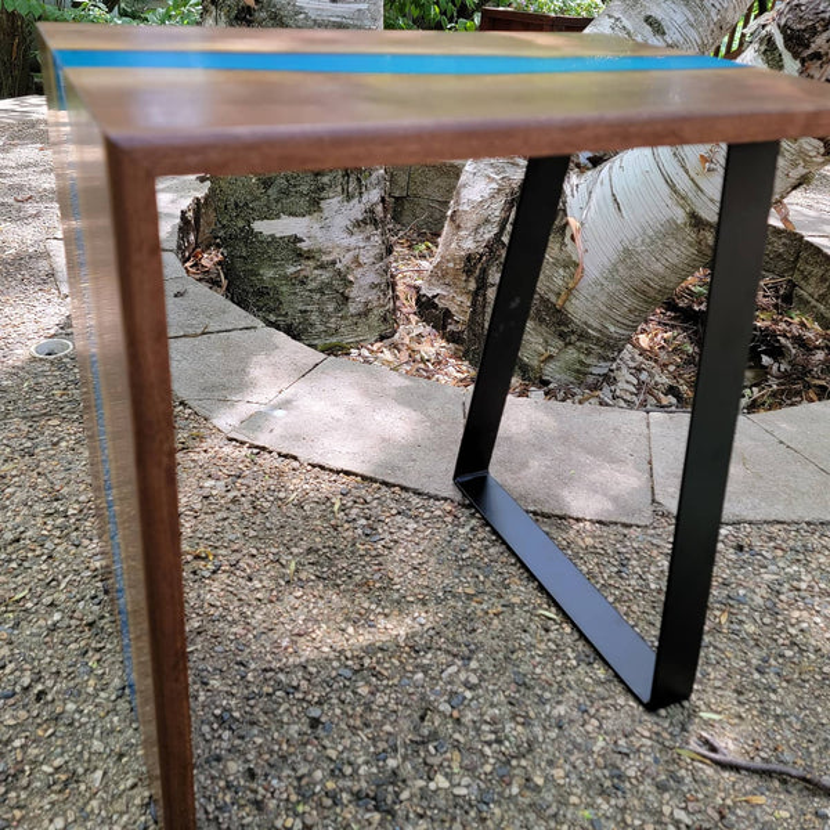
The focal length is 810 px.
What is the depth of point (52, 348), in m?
2.69
